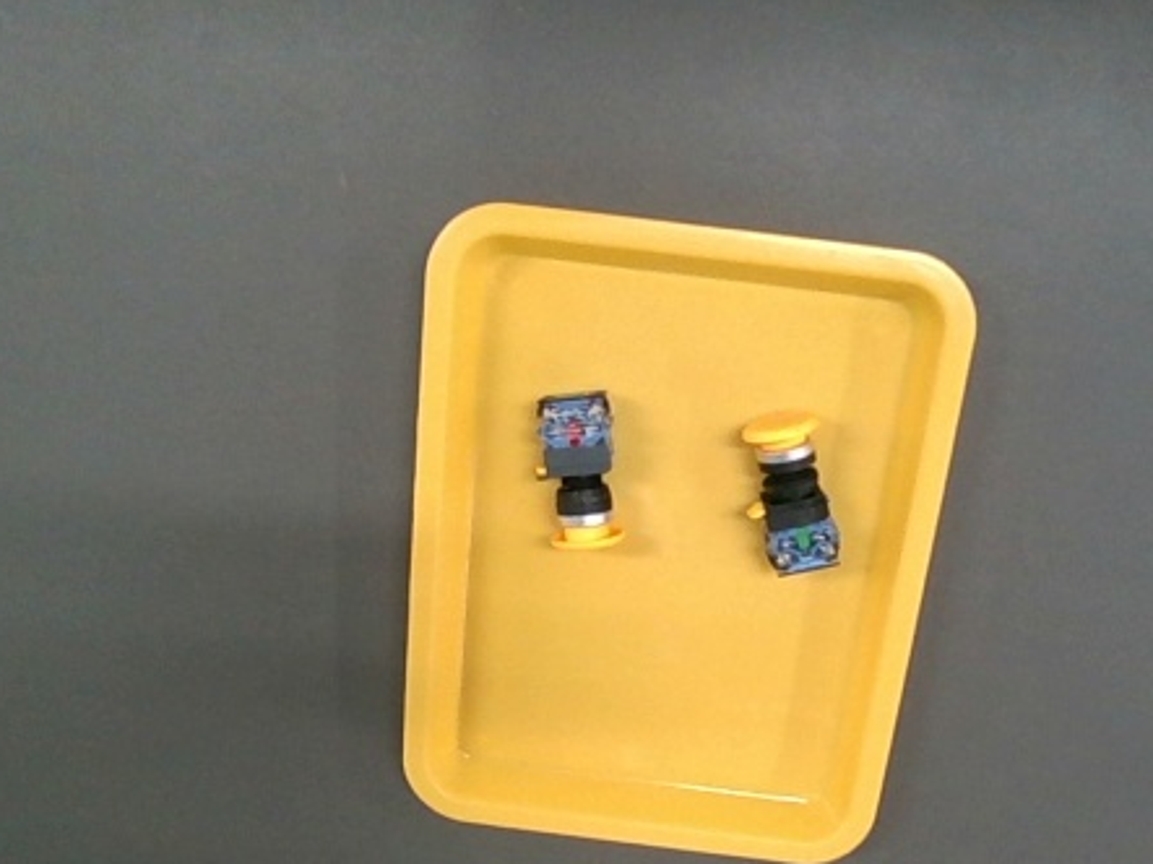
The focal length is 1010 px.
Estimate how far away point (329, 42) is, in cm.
48.2
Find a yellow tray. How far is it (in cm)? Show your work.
Position in the image: (654, 690)
Edges: (633, 842), (709, 227)
Size in the image = sqrt((709 - 633)^2 + (842 - 227)^2) = 620 px
True size: about 33.1 cm
Distance = focal length * true size / size in the image = 1010 * 33.1 / 620 = 53.9 cm
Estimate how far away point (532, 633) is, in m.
0.563
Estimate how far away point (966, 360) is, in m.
0.477
